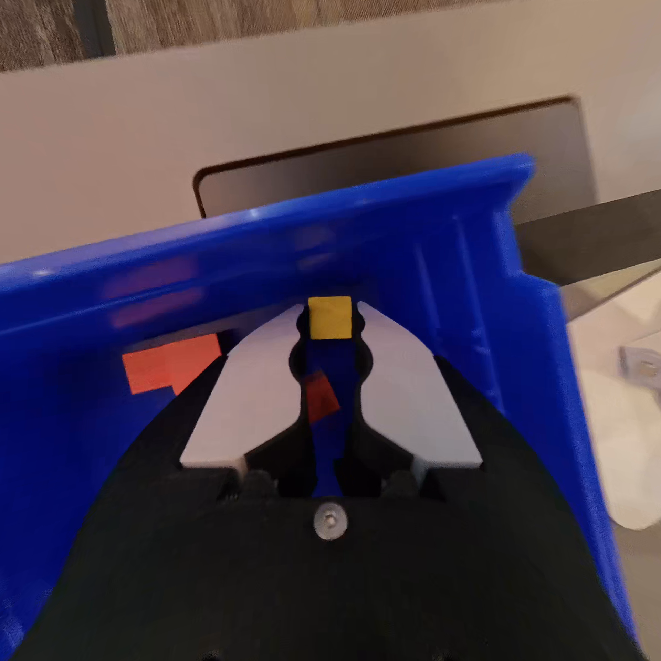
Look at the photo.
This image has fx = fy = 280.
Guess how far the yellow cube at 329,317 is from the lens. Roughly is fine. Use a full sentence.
In camera coordinates, the yellow cube at 329,317 has a depth of 0.13 metres.

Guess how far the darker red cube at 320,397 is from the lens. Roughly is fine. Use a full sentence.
In camera coordinates, the darker red cube at 320,397 has a depth of 0.16 metres.

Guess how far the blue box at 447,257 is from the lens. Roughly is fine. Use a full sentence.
In camera coordinates, the blue box at 447,257 has a depth of 0.10 metres.

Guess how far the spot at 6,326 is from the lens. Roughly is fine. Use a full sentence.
In camera coordinates, the spot at 6,326 has a depth of 0.08 metres.

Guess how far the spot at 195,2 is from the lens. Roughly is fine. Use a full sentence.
In camera coordinates, the spot at 195,2 has a depth of 0.79 metres.

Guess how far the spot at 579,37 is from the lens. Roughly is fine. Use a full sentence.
In camera coordinates, the spot at 579,37 has a depth of 0.18 metres.

